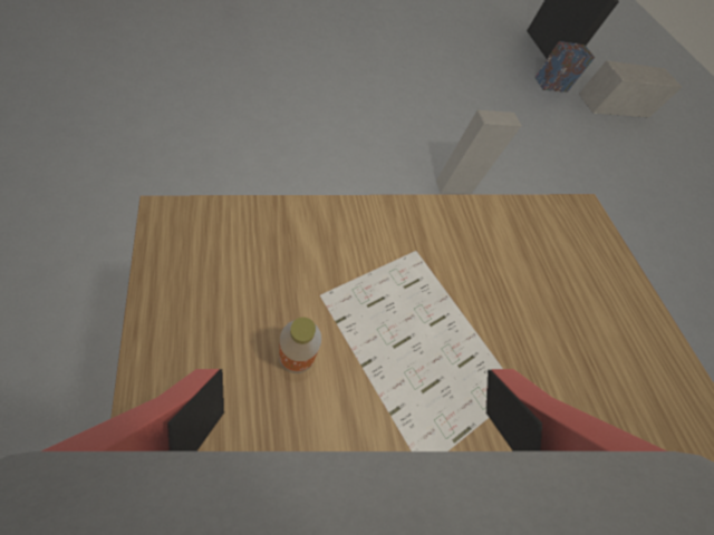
Which of these is closer to the viewer: the bottle at (x=299, y=344) or the surface at (x=22, y=214)?
Answer: bottle at (x=299, y=344)
Depth to the surface at (x=32, y=30), please. Use cm.
Answer: 182
how far away is the surface at (x=223, y=32) from the camera in this shot
Use cm.
Answer: 215
Is the distance from the camera to the surface at (x=40, y=307) greater than the distance to the surface at (x=694, y=287)?
Answer: no
How much further from the camera does the surface at (x=174, y=191) appear to be than the surface at (x=251, y=231), in cm?
Answer: 92
Please determine how far apart the surface at (x=174, y=191) and the bottle at (x=299, y=344) are. Use cm.
Answer: 139
